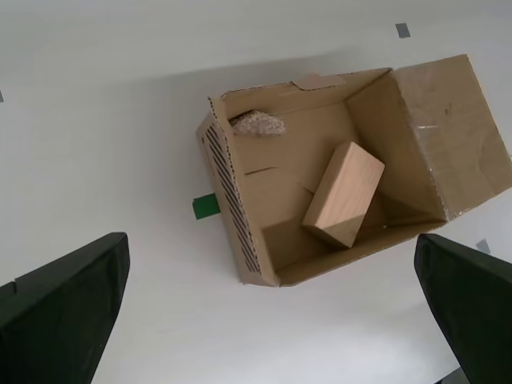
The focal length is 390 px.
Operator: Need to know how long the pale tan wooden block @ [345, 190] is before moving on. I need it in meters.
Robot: 0.128 meters.
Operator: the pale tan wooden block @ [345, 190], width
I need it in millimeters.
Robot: 69 millimeters.
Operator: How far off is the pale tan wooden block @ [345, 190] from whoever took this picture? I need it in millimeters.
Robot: 499 millimeters.
